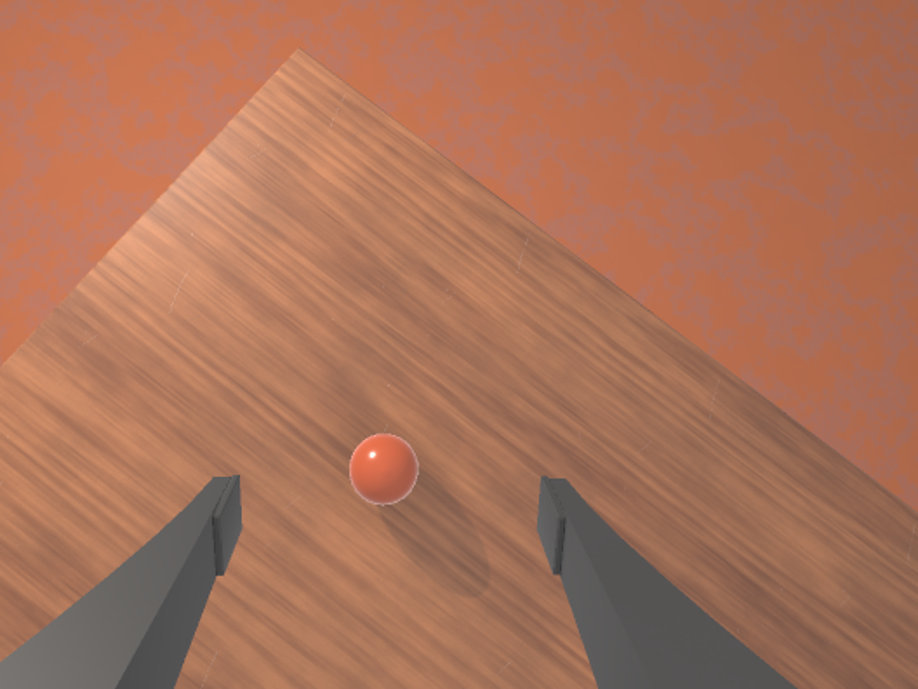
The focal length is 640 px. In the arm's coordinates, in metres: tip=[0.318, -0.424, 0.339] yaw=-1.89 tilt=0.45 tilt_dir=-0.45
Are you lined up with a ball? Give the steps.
Ball: pixel (383, 468)
Where the gripper would land: (366, 455)
Gap right in the picture ~ 0.011 m
Gap up in the picture ~ -0.008 m
Picture right, in the arm's axes = (cos(yaw), sin(yaw)) = (cos(-1.89), sin(-1.89)) = (-0.314, -0.949)
Picture up, in the arm's axes = (-sin(yaw), cos(yaw)) = (0.949, -0.314)
Move = gap right * picture right + gap up * picture up = 0.011 * (-0.314, -0.949) + (-0.008) * (0.949, -0.314) = (-0.011, -0.008) m
Target = tip + move = (0.318, -0.424) + (-0.011, -0.008) = (0.307, -0.432) m
Distance to move = sqrt((-0.011)**2 + (-0.008)**2) = 0.014 m
Lined up (within 0.02 m)? 0.014 < 0.02, so yes
